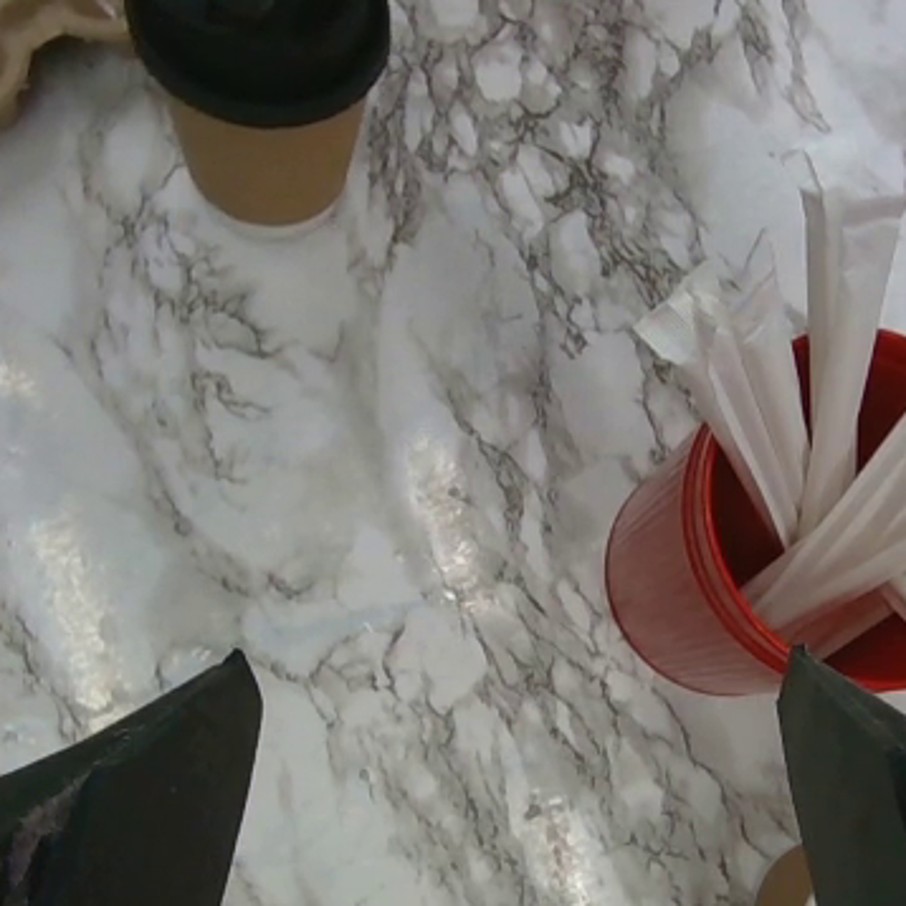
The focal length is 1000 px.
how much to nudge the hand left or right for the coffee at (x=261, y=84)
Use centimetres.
9.1 left

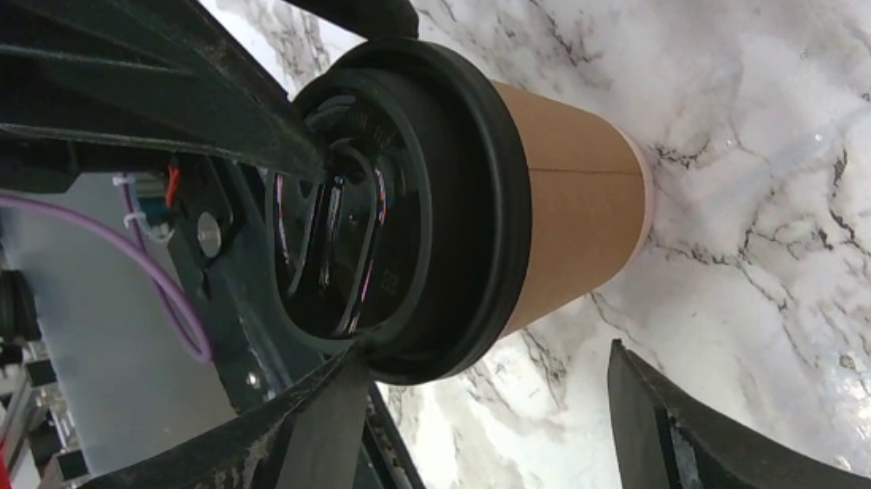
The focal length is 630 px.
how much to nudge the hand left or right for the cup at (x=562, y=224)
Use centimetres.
1.9 right

